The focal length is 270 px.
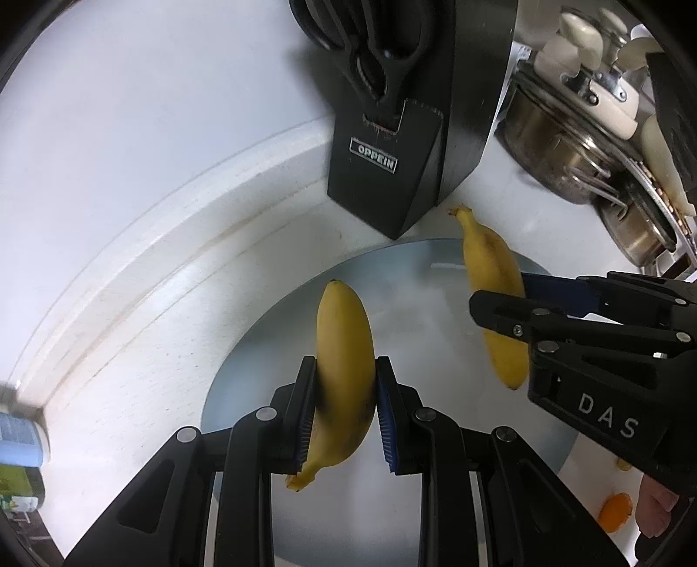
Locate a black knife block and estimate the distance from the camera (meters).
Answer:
(392, 153), 0.162 meters

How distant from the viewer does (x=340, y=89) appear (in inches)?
5.83

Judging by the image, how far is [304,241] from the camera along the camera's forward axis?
0.737ft

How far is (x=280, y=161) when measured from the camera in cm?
20.7

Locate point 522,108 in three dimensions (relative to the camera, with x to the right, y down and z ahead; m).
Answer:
(0.238, -0.253, 0.234)

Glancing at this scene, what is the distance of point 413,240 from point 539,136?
24.9 cm

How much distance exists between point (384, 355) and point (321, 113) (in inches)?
8.39

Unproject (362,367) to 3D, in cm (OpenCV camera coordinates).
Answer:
(0.7, 2.9, 10.7)

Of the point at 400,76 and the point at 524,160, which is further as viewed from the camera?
the point at 524,160

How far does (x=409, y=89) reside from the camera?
11.3 centimetres

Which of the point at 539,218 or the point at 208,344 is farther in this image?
the point at 539,218

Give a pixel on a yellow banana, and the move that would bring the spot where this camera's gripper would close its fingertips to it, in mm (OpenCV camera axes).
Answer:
[344,349], offset (0, -13, -22)

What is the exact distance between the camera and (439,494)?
1.84 inches

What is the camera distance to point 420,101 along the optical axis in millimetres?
119

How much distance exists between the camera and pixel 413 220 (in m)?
0.220

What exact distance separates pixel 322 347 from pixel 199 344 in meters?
0.127

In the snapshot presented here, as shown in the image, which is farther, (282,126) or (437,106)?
(282,126)

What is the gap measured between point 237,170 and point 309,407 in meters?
0.191

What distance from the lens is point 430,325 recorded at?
0.621 feet

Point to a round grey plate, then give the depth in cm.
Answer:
(270, 332), 16.8 cm
